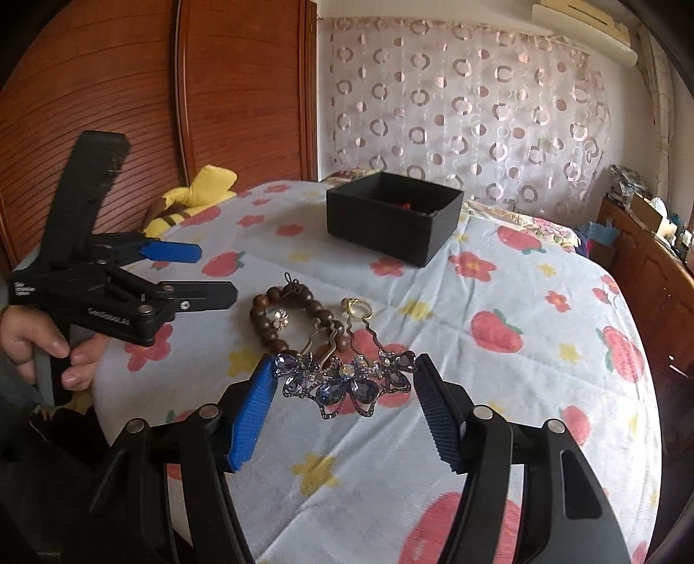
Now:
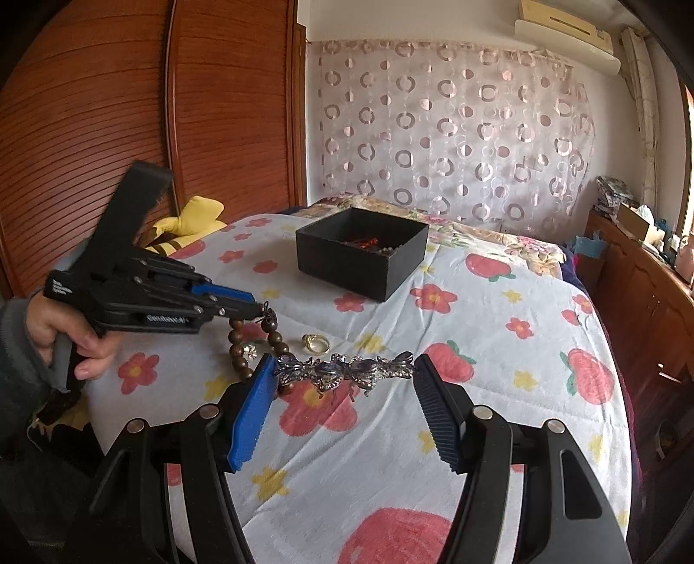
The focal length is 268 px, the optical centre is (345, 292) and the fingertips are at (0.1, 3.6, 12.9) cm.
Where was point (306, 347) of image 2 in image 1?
[346, 312]
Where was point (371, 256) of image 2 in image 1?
[413, 216]
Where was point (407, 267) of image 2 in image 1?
[444, 232]
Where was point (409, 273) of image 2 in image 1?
[444, 240]
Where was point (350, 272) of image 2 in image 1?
[388, 234]
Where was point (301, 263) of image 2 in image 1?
[331, 225]
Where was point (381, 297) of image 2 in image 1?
[421, 262]
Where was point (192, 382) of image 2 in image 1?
[213, 355]
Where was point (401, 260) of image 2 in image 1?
[441, 223]
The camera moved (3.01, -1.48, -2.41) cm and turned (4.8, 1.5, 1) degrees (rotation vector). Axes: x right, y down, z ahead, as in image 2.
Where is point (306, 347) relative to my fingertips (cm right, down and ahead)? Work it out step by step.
In image 1: (346, 312)
Lens distortion: small
Corrected for the turn = (346, 312) rotated by (-4.8, -1.5, -1) degrees = (340, 335)
Shift in x = 340 - 306 = 34 px
Pixels from centre = 340 - 345 = -5 px
Depth = (focal length * move right - pixels from centre * move ahead) / shift = (268 * 3.01 - (-5) * (-2.41)) / 34 = (806.68 - 12.05) / 34 = 794.63 / 34 = 23.4 cm
Right of the camera = (x - centre x) * depth / focal length = (306 - 345) * 23.4 / 268 = -3.4 cm
Down from the camera = (y - centre y) * depth / focal length = (347 - 292) * 23.4 / 268 = 4.8 cm
From the fingertips = (right, down, depth) - fingertips = (-3.4, 4.8, 23.4) - (0.1, 3.6, 12.9) = (-3.5, 1.2, 10.5) cm
Between the fingers? no
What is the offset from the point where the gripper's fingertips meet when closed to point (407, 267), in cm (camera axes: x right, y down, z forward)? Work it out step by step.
In image 1: (444, 232)
Lens distortion: too large to triangulate
Depth ≈ 31.7 cm
Right of the camera ≈ 7.4 cm
Down from the camera ≈ -3.1 cm
From the fingertips = (right, down, depth) - fingertips = (7.4, -3.1, 31.7) - (0.1, 3.6, 12.9) = (7.3, -6.7, 18.8) cm
Between the fingers? no
